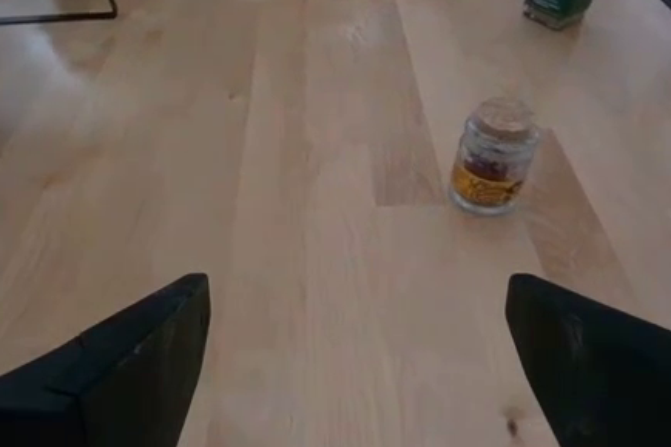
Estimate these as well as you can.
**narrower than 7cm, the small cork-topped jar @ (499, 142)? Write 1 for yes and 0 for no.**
1

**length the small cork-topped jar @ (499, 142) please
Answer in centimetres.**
6.5cm.

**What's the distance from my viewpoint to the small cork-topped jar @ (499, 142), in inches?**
10.2in.

